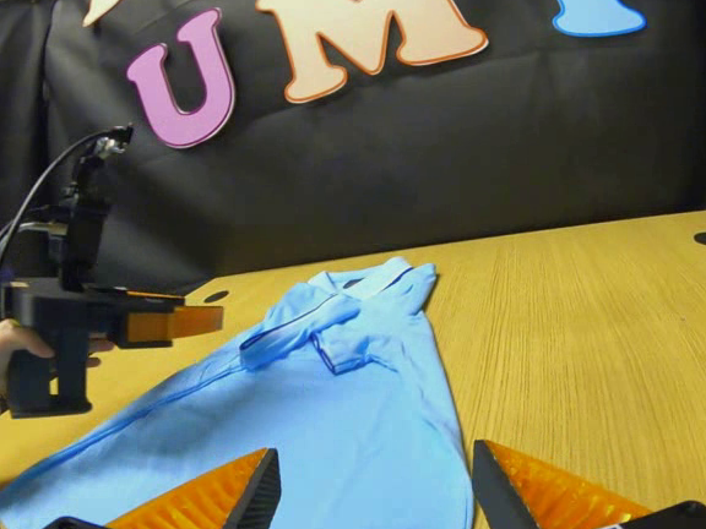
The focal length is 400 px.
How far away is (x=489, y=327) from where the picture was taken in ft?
1.160

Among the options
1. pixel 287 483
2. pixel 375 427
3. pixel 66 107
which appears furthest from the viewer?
pixel 66 107

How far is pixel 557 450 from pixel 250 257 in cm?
71.6

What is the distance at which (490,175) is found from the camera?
23.16 inches

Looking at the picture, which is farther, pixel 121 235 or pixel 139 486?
pixel 121 235

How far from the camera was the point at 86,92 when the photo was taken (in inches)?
28.28

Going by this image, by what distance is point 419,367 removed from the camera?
31.6cm

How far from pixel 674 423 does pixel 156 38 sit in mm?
1032

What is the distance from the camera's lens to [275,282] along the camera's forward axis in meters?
0.704

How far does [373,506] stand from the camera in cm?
18.9

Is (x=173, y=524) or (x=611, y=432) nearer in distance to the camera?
(x=173, y=524)

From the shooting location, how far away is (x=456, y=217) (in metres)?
0.638

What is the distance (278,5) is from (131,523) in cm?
80.0

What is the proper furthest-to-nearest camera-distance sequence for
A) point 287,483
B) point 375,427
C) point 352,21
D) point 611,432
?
point 352,21 → point 375,427 → point 287,483 → point 611,432

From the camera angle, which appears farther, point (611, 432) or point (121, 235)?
point (121, 235)

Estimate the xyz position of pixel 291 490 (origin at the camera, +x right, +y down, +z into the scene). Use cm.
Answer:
(-4.3, 16.9, 21.8)

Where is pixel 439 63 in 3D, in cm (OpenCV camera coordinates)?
(13.2, -36.7, 54.0)

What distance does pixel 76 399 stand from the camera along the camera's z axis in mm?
221

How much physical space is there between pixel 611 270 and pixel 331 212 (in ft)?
1.574

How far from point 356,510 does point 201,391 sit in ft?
0.811

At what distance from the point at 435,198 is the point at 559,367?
1.420 feet

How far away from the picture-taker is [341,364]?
1.152 ft

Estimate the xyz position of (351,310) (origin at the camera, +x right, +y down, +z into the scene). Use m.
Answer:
(-0.002, 0.061, 0.457)
